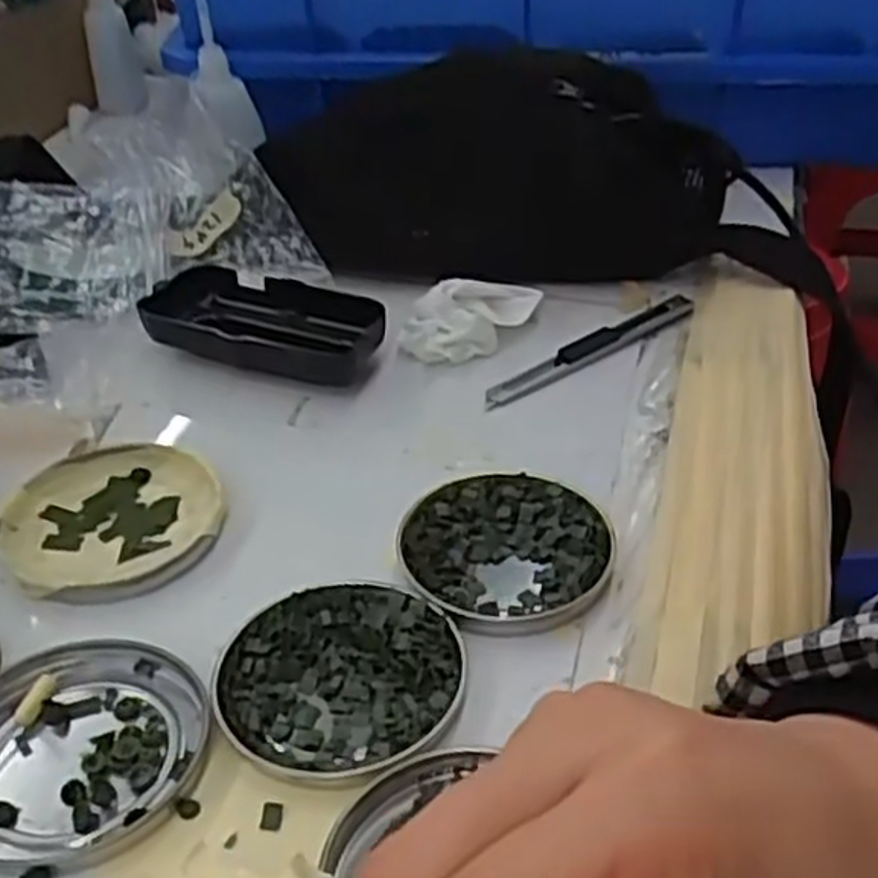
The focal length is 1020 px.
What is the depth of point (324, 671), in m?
0.328
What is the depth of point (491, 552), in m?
0.375
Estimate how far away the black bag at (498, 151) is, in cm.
56.6
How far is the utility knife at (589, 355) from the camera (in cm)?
49.0
